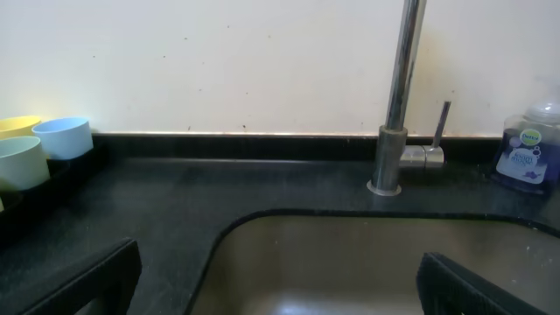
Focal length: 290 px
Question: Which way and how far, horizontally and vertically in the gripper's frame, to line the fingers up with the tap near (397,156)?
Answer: right by 6.0 in / down by 3.9 in

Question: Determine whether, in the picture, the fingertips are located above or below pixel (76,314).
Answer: above

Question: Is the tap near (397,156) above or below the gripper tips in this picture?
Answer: above

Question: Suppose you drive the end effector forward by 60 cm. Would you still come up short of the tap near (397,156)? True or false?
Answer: false

